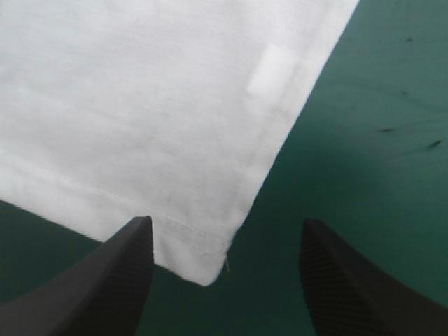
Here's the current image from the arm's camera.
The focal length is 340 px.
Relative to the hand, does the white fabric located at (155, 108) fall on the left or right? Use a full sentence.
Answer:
In this image, the white fabric located at (155, 108) sits on the gripper's left.
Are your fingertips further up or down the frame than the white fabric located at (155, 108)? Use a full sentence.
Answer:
In the frame, the fingertips appear further down.
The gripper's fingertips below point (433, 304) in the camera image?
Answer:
No.
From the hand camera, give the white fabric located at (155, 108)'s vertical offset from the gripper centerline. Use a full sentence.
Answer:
In the tool frame, the white fabric located at (155, 108)'s up/down displacement from the approach line is 4.0 centimeters up.
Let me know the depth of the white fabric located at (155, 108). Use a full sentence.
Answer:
The depth of the white fabric located at (155, 108) is 14.0 centimeters.
